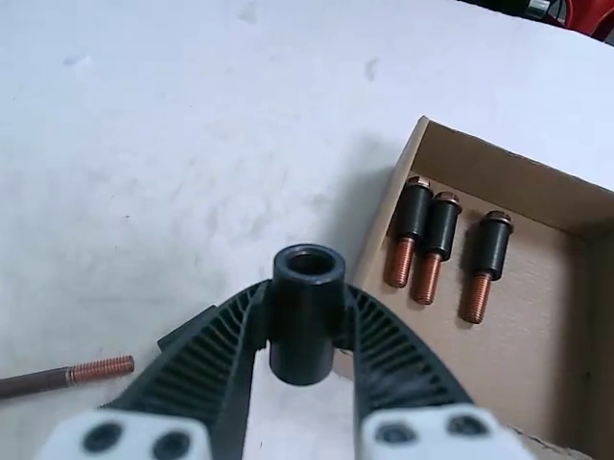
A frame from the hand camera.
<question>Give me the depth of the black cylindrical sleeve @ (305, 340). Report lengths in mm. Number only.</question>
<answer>123</answer>
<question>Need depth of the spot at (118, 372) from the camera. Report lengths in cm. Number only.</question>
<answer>21</answer>
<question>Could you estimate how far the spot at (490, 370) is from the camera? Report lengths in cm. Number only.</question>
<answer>24</answer>
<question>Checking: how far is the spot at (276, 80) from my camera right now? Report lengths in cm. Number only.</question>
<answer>33</answer>
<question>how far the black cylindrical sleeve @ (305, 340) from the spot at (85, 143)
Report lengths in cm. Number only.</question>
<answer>23</answer>
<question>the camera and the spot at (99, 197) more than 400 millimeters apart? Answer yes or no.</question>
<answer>no</answer>
